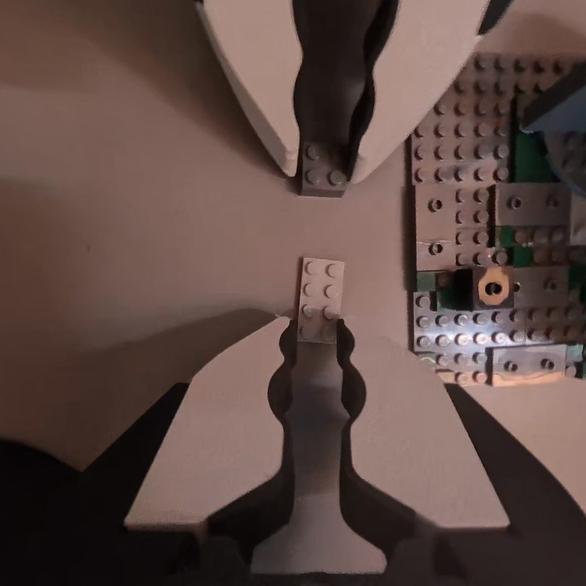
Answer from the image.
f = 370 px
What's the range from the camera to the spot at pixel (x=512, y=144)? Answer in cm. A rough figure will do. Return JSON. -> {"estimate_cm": 15}
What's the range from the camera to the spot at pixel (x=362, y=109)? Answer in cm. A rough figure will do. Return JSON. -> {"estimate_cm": 12}
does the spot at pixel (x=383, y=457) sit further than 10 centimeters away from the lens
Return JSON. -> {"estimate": false}
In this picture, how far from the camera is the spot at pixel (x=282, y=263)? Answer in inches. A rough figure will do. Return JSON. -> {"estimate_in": 6}
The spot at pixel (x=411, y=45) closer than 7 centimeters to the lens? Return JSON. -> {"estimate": false}
